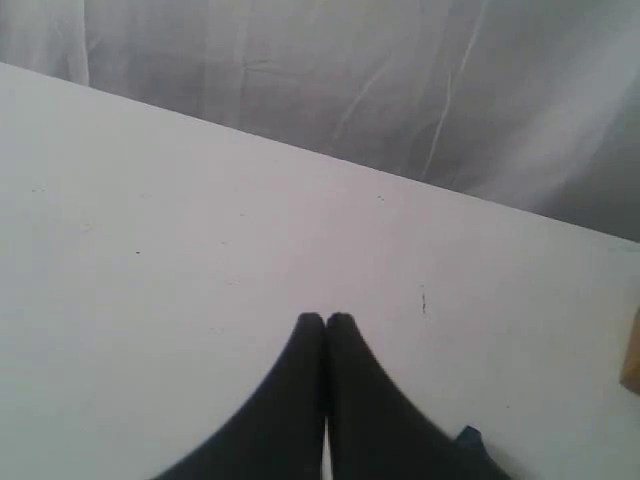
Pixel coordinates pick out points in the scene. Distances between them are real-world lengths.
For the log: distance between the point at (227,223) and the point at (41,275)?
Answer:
about 17.9 cm
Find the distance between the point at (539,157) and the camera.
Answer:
about 74.5 cm
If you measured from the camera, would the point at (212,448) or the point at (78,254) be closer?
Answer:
the point at (212,448)
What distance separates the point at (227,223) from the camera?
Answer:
about 52.1 cm
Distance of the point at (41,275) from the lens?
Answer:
about 40.3 cm
